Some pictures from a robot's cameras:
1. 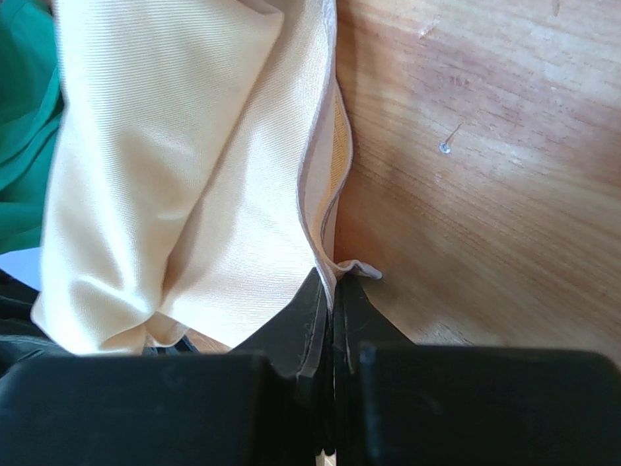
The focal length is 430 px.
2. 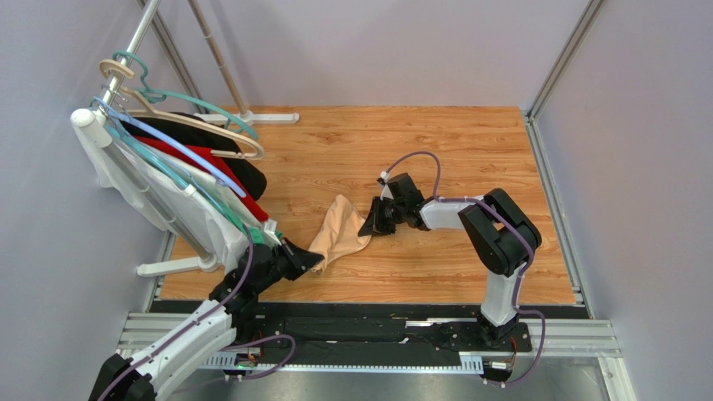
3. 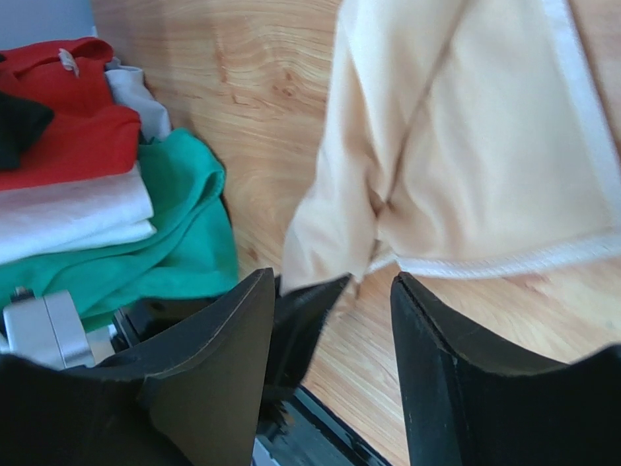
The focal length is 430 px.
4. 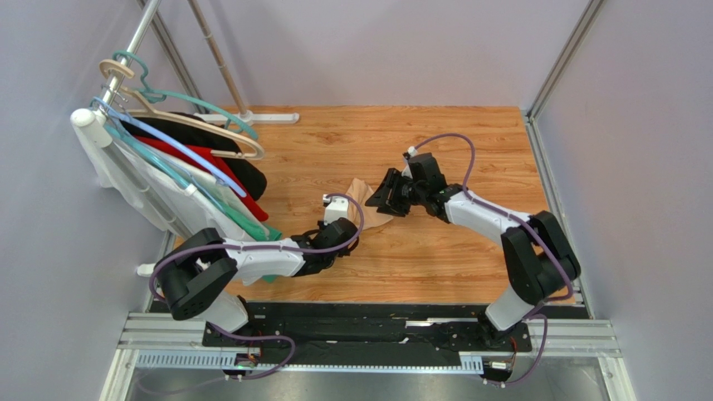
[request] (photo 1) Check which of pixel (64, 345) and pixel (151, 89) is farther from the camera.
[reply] Pixel (64, 345)
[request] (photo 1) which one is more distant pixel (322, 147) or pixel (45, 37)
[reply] Pixel (45, 37)
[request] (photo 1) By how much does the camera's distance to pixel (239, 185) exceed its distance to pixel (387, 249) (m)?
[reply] Approx. 0.03 meters
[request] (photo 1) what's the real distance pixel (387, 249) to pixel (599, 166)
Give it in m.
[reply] Approx. 0.06 meters
